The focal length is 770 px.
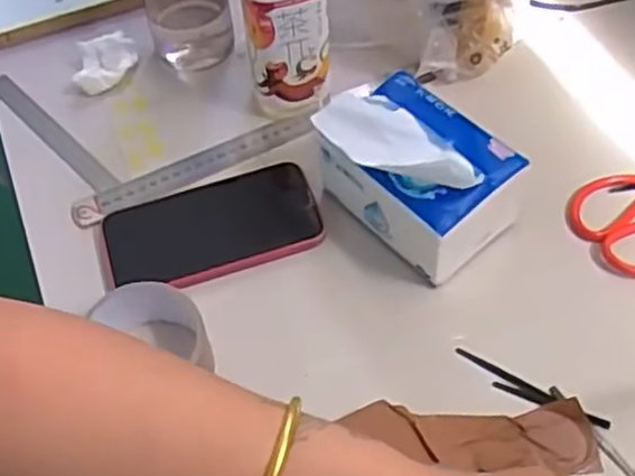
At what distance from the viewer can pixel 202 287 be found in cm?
56.4

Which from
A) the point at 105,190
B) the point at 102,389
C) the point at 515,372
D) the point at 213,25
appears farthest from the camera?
the point at 213,25

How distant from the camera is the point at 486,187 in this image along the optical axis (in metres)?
0.51

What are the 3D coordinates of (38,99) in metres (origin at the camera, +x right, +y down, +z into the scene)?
(-0.247, -0.123, 0.677)

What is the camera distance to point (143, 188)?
613 millimetres

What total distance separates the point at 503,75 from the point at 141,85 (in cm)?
31.6

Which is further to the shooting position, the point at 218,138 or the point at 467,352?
the point at 218,138

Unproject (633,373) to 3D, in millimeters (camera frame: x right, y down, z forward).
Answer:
(210, 90, 519)

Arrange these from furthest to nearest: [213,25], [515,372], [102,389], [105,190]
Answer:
[213,25], [105,190], [515,372], [102,389]

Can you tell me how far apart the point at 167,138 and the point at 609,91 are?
40.1cm

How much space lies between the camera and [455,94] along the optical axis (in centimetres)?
67.4

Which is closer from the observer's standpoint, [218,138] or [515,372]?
[515,372]

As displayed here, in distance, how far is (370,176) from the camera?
519 millimetres

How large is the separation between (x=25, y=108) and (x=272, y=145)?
220 millimetres

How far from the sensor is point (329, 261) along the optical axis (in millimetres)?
577

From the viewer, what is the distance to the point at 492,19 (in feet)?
2.07

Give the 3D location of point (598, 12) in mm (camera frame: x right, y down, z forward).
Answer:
(267, -214, 736)

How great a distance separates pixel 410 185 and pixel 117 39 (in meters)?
0.32

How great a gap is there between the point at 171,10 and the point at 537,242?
0.37 meters

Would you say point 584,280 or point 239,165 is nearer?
point 584,280

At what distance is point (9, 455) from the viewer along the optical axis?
0.29 meters

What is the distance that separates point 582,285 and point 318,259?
7.59 inches

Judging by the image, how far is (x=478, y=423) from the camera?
46.8cm
